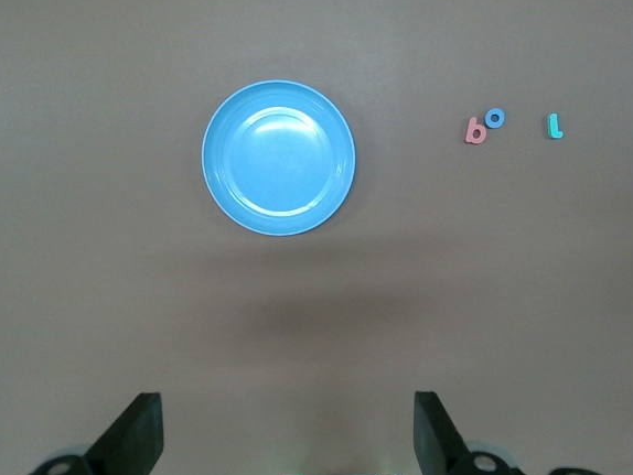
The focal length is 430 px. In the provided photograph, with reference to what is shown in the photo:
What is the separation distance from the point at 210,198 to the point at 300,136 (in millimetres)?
150

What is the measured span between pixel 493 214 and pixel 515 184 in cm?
4.9

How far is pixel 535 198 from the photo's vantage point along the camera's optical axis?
0.58m

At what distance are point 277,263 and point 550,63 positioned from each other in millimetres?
444

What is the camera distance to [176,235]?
597mm

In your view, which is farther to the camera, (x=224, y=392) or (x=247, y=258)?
(x=224, y=392)

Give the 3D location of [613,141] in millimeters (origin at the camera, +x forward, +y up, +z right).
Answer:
(562, 127, 394)

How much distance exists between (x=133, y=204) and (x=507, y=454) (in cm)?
67.6

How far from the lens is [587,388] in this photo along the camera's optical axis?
2.086ft

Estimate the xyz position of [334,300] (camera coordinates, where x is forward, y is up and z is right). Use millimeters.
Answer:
(613, -90, 26)

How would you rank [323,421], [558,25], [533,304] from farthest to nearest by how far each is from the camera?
[323,421] → [533,304] → [558,25]

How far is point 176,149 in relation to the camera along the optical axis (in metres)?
0.57

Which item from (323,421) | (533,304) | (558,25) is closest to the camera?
(558,25)

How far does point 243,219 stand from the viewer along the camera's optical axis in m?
0.57

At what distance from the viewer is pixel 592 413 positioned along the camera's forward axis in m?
0.64

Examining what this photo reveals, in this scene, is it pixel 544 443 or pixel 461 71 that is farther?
pixel 544 443

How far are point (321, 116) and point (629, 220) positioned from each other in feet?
1.46

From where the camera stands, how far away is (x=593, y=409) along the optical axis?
25.29 inches

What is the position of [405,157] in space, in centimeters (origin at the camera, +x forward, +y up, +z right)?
(57.1, 10.7, 11.8)

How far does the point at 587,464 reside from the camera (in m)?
0.66

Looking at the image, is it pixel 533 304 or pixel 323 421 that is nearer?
pixel 533 304

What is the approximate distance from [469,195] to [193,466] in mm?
592

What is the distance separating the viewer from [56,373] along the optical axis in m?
0.64
